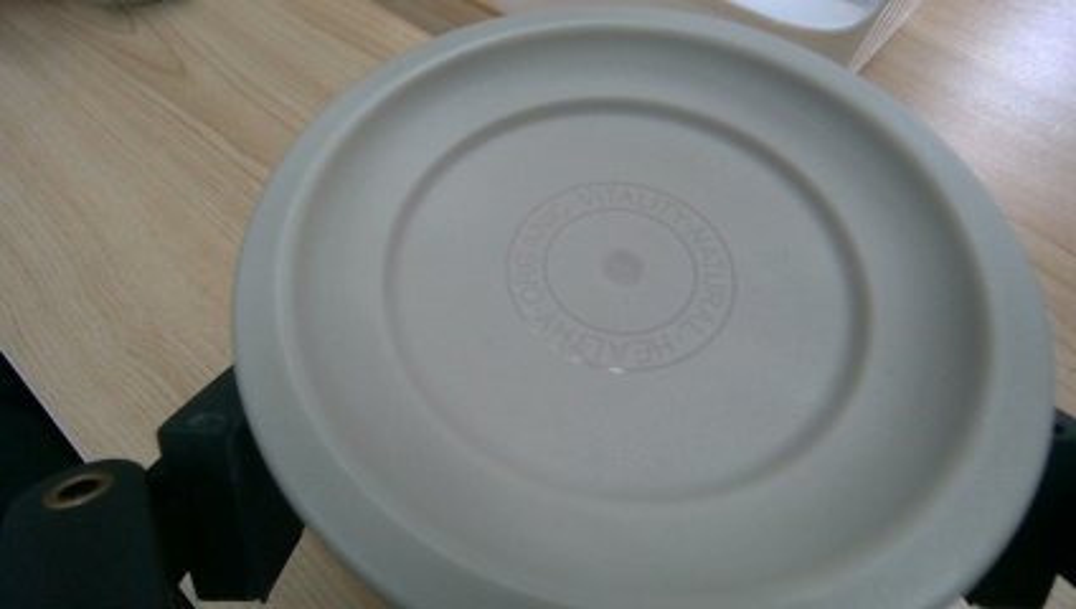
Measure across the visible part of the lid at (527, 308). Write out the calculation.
Actual size ≈ 10.2 cm
Endpoints: (237, 308), (1041, 308)
Size in pixels = 1041 − 237 = 804 px
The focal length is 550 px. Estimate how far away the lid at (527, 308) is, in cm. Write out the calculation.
Distance from the camera = focal length × actual size ÷ size in pixels = 550 × 10.2 ÷ 804 = 7.0 cm
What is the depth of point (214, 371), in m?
0.149
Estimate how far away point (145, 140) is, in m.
0.196
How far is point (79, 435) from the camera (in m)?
0.139
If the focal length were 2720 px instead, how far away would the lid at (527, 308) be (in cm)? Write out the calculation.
Distance from the camera = focal length × actual size ÷ size in pixels = 2720 × 10.2 ÷ 804 = 34.5 cm
